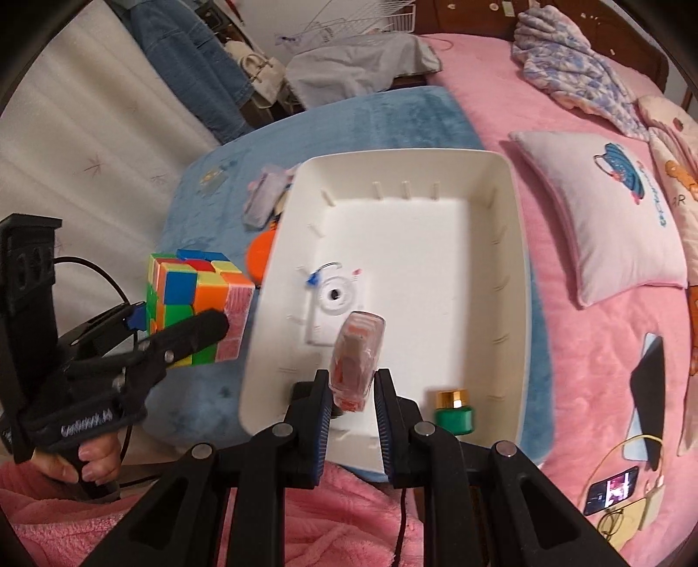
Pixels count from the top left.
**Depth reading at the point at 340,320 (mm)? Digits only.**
294

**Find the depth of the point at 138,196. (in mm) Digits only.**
432

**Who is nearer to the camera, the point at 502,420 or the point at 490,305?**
point at 502,420

